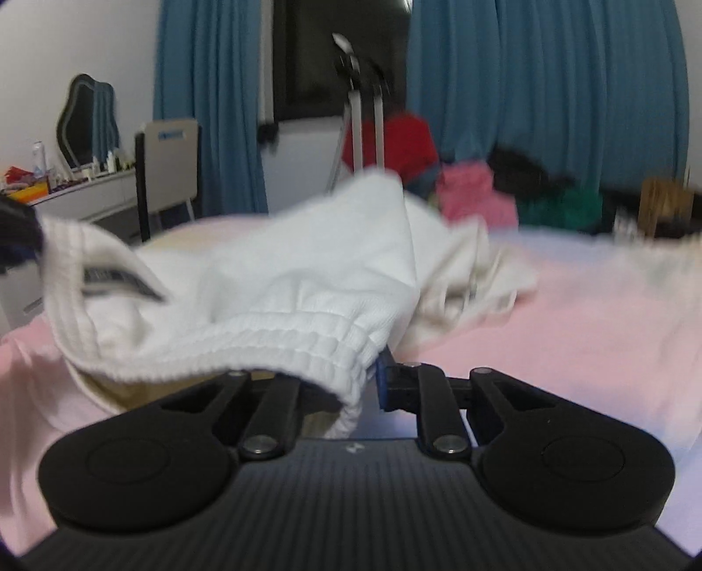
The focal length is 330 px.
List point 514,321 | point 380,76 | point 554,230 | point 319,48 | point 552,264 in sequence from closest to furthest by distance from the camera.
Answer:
point 514,321 → point 552,264 → point 554,230 → point 380,76 → point 319,48

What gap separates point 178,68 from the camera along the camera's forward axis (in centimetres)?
153.4

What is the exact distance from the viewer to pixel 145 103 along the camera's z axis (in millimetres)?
1586

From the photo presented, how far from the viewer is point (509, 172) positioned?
122.7 cm

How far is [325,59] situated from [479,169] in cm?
109.5

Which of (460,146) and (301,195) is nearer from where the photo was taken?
(460,146)

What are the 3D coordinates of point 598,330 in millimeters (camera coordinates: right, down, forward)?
(251, 54, 270)

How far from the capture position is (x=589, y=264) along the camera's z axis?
39.5 cm

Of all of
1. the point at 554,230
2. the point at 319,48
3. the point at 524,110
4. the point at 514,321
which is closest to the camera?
the point at 514,321

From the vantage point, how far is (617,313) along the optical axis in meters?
0.289

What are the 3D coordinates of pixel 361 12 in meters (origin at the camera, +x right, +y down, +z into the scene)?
(0.020, -1.492, 1.392)

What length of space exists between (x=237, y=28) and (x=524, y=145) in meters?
1.692

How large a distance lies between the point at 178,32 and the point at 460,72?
1.763 metres

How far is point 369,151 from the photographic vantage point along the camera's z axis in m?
1.242

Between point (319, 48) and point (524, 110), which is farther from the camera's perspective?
point (319, 48)

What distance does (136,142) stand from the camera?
0.963m

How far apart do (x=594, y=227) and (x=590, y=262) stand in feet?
2.261

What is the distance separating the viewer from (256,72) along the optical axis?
1.489m

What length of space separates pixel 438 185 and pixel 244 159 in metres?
1.079

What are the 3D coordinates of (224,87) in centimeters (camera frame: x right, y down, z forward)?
(-75.9, -108.9, 152.3)

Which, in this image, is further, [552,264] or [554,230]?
[554,230]

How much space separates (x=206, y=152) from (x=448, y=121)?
1377 mm

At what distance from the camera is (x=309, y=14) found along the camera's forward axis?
1461 millimetres
